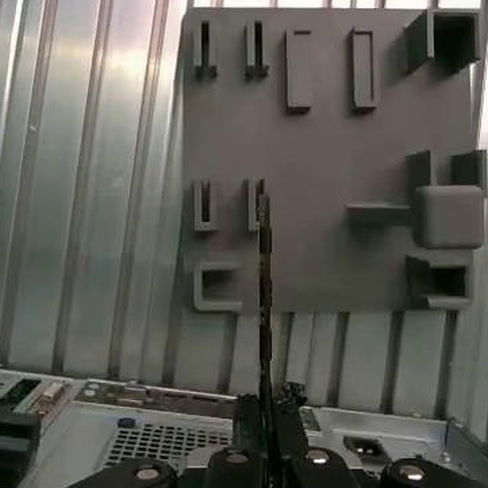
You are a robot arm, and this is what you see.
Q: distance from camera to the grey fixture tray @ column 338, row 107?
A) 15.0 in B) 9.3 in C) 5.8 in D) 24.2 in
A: A) 15.0 in
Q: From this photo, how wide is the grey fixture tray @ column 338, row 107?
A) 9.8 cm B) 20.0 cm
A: B) 20.0 cm
